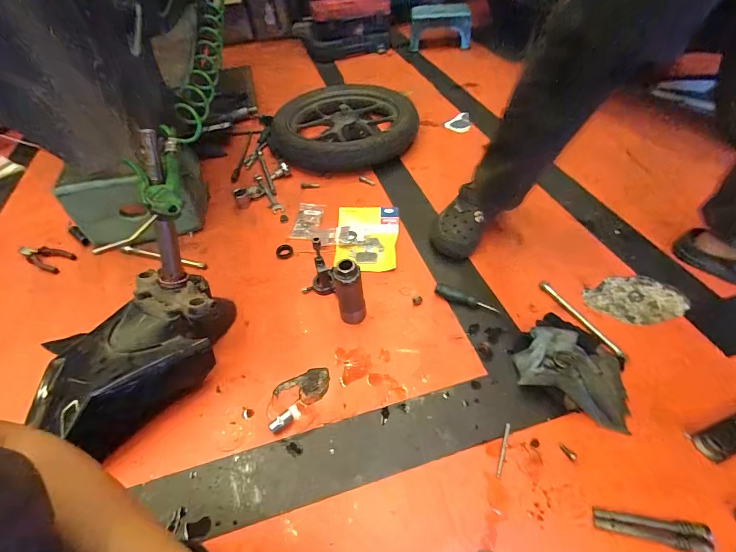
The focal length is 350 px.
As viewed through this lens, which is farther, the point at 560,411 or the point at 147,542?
the point at 560,411

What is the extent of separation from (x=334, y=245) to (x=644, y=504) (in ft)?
2.38

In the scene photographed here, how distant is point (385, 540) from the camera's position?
481mm

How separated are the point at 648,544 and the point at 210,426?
660mm

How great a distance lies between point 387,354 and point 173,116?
70.0cm

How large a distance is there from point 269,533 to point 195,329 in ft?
1.11

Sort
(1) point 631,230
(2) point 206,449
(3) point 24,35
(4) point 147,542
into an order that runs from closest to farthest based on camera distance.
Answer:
(4) point 147,542 < (2) point 206,449 < (3) point 24,35 < (1) point 631,230

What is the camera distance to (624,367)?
2.037 feet

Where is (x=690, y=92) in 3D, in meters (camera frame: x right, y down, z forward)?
(1.102, -0.629, 1.198)

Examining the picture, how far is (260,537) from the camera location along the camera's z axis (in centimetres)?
49.2

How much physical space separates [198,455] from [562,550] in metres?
0.55

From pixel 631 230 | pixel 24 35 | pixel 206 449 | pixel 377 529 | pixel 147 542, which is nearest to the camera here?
pixel 147 542

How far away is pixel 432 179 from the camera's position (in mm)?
1104

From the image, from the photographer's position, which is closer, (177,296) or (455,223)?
(177,296)

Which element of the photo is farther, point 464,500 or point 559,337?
point 559,337

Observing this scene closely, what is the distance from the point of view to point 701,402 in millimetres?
592

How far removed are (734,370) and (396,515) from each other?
657 mm

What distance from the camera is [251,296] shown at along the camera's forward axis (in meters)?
0.79

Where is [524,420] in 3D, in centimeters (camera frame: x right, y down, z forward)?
(25.7, 23.7, 57.0)

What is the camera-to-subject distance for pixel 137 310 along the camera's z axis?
2.052ft

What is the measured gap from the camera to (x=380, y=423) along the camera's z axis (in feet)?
1.91

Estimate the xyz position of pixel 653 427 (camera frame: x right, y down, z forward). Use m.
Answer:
(0.456, 0.242, 0.556)

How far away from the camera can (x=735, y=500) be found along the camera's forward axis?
48.5 centimetres
